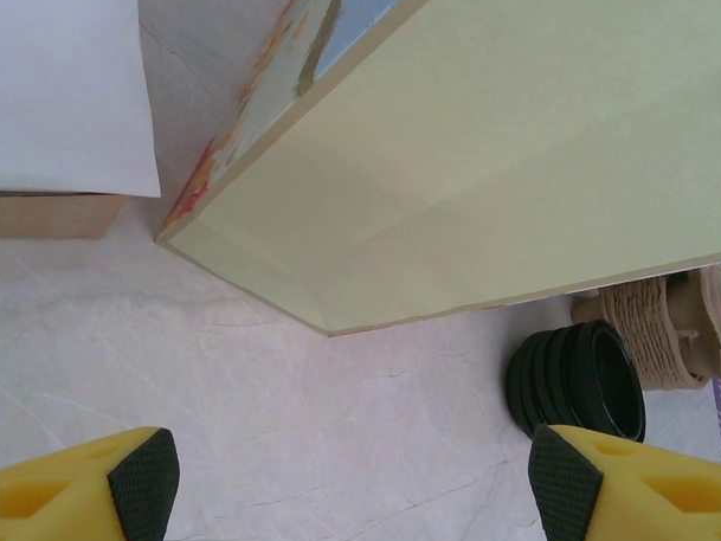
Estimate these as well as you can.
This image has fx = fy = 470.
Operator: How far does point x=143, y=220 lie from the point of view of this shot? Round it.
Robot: ~22 cm
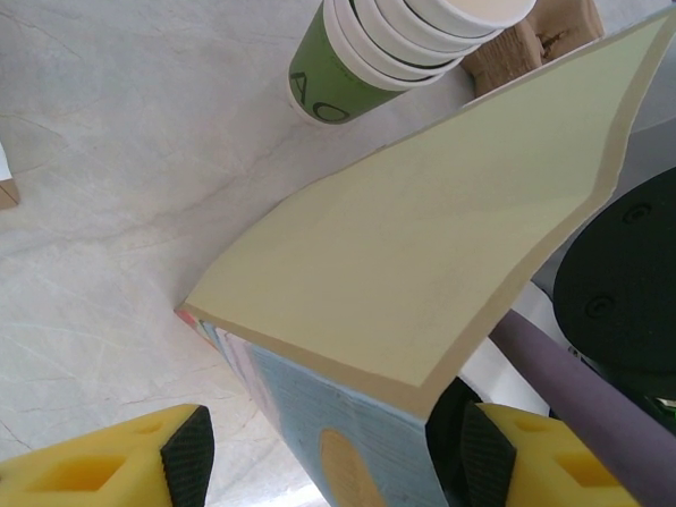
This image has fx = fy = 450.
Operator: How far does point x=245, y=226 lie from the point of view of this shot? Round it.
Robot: ~32 cm
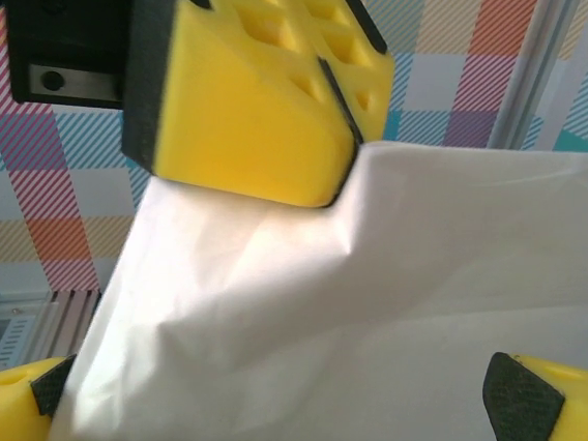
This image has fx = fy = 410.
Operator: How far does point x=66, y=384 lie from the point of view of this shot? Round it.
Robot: ~8 cm
